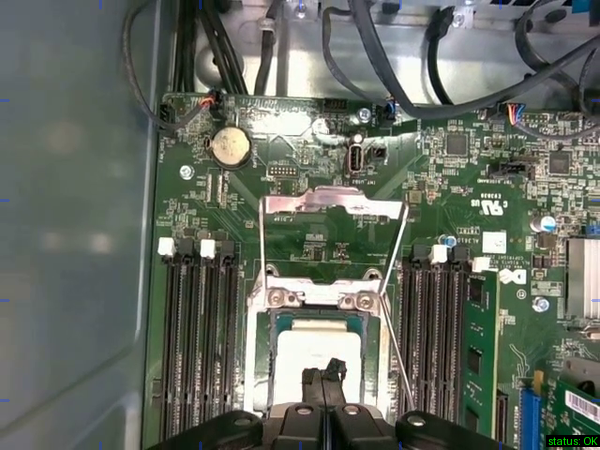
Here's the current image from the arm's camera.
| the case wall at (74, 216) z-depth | 13.0 centimetres |
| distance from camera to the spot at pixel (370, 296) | 19.6 centimetres |
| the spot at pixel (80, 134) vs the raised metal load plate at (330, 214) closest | the spot at pixel (80, 134) |
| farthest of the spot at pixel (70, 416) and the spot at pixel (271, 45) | the spot at pixel (271, 45) |
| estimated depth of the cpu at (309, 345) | 19.0 centimetres |
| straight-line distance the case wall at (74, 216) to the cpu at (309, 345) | 12.2 centimetres |
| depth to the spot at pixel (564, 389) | 17.3 centimetres |
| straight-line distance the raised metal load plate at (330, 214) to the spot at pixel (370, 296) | 4.9 centimetres |
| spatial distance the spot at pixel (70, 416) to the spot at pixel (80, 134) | 10.2 centimetres |
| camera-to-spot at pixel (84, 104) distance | 13.3 centimetres |
